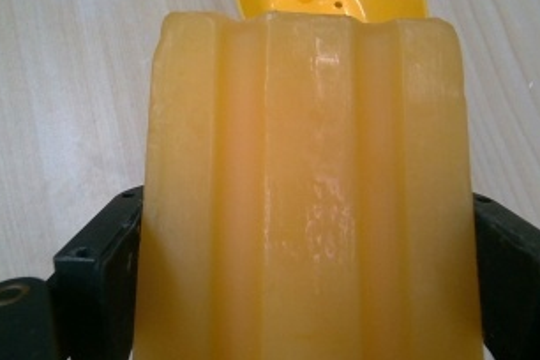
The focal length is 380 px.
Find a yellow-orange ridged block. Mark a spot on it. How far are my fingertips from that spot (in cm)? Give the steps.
Where the fingertips would meet: at (290, 207), depth ≈ 11.2 cm
Yellow-orange ridged block: at (306, 292), depth ≈ 7.2 cm
Forward = object depth - fingertip depth = 7.2 - 11.2 = -4.0 cm
Right of the fingertips ≈ 0.0 cm
Down from the fingertips ≈ 1.3 cm
Total distance = √(forward² + right² + down²) = √((-4.0)² + 0.0² + 1.3²) = 4.2 cm
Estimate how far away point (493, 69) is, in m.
0.21
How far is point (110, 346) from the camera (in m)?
0.07
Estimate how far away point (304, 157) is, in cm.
7.5
